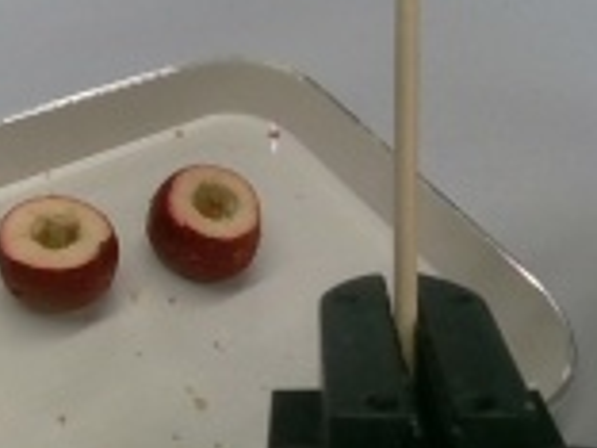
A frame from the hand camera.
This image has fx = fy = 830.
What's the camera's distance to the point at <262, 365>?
21.1 centimeters.
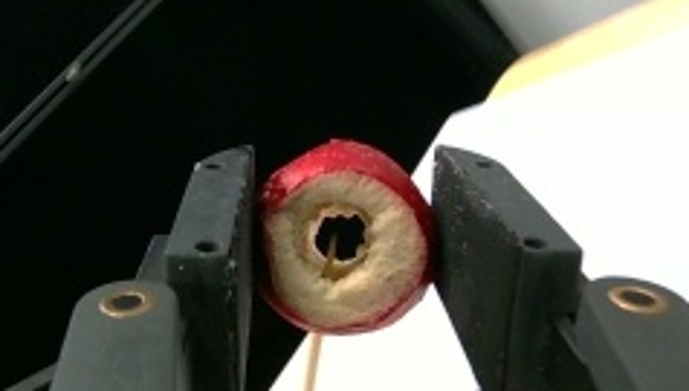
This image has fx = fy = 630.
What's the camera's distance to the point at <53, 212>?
122.5 centimeters.
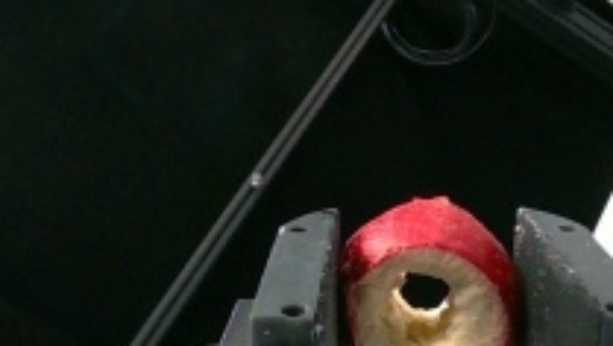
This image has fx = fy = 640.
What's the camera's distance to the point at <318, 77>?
152.5 centimeters.
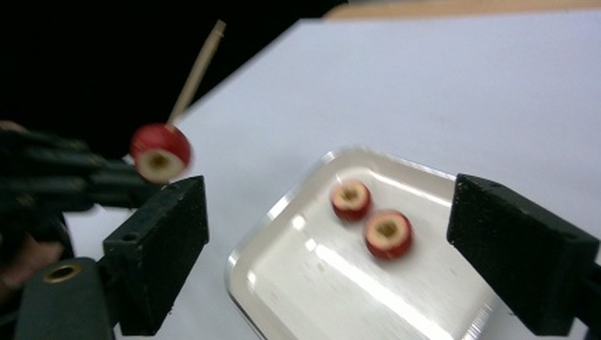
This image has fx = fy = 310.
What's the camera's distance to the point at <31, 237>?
17.4 centimeters.
